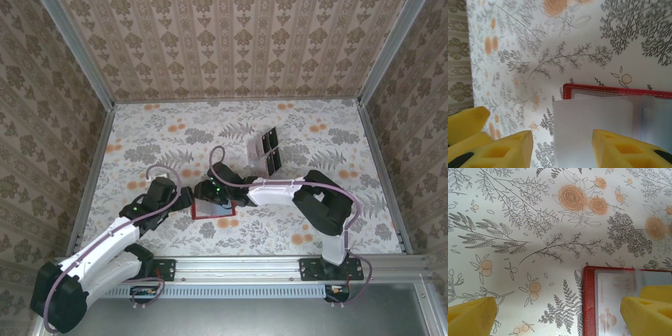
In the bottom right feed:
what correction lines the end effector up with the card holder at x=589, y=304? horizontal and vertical 3.2 centimetres right / 5.7 centimetres down
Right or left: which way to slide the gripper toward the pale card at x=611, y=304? Right
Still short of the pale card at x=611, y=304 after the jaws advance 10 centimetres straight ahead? No
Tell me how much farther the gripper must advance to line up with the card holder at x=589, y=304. About 5.1 centimetres
